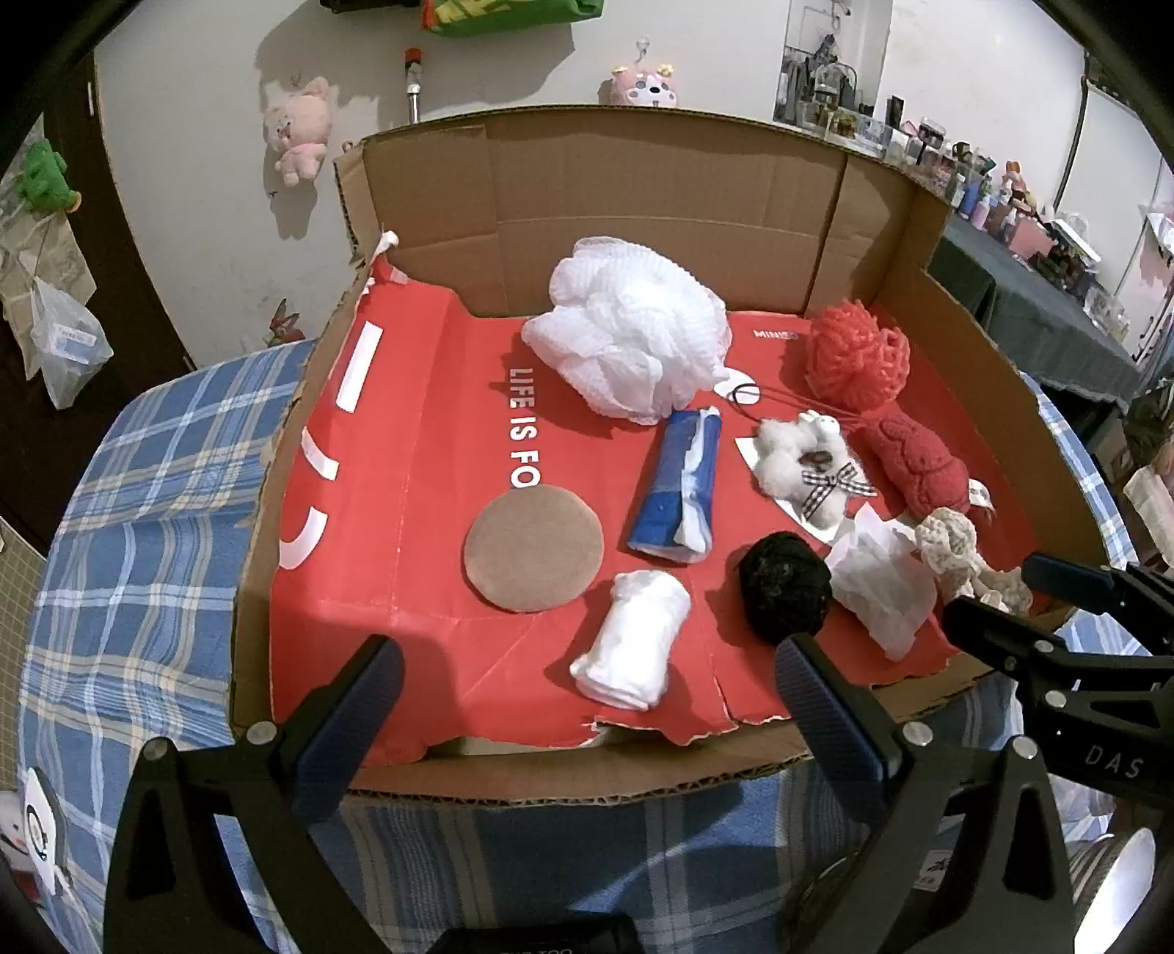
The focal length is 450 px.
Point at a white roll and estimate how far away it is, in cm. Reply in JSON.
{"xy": [635, 639], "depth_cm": 14.1}
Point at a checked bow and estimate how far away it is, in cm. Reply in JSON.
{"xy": [821, 492], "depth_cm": 18.7}
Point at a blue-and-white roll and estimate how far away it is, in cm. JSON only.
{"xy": [679, 485], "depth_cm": 17.8}
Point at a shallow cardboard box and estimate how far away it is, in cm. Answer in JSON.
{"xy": [661, 177], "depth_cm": 20.2}
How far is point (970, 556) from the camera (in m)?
0.150
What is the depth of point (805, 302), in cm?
27.8
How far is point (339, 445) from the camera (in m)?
0.168
